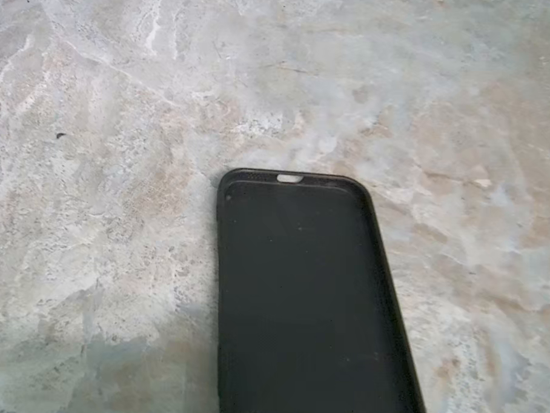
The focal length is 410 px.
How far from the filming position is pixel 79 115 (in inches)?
8.46

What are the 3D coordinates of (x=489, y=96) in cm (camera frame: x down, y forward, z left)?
(-6.3, 30.0, -12.7)

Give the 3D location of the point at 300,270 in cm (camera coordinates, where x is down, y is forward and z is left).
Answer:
(2.7, 19.0, -0.9)

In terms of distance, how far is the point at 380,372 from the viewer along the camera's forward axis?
0.174 metres

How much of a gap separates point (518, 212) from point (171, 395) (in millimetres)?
197

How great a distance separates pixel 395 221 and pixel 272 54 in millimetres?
132

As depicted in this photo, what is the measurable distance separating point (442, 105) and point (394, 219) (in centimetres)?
9.8

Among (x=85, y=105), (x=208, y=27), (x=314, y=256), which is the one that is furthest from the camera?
(x=208, y=27)

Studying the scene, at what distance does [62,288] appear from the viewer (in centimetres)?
15.9

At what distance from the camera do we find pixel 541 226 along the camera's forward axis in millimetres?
245

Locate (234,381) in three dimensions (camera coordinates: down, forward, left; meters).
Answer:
(0.063, 0.155, 0.016)

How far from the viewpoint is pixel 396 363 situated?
178 mm

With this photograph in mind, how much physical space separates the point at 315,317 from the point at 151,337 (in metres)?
0.069

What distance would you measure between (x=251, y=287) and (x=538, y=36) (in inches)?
11.71

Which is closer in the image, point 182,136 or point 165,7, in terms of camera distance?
point 182,136

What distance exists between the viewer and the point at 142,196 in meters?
0.196

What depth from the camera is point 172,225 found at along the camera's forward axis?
19.0 cm

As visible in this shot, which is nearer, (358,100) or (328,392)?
(328,392)

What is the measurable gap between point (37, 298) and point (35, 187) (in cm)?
5.7

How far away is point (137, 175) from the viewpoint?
0.662 ft

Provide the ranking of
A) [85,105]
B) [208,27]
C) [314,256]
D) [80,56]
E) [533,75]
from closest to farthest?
[314,256], [85,105], [80,56], [208,27], [533,75]

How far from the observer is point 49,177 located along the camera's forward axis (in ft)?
0.614
